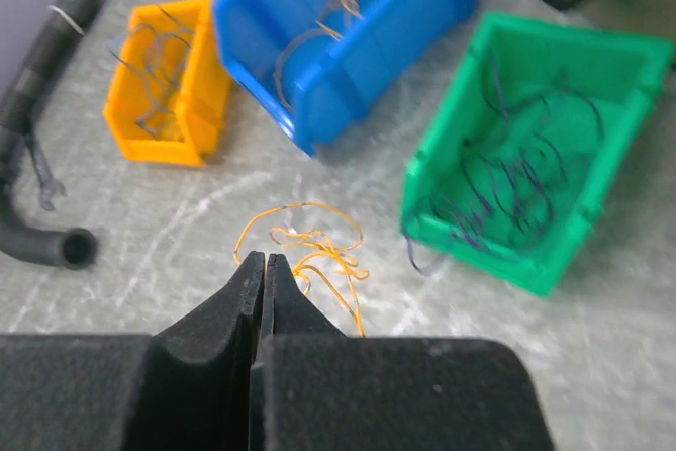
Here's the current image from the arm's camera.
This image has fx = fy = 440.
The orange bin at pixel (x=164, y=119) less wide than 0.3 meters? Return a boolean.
True
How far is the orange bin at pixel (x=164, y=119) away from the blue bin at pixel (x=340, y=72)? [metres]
About 0.285 meters, straight-line.
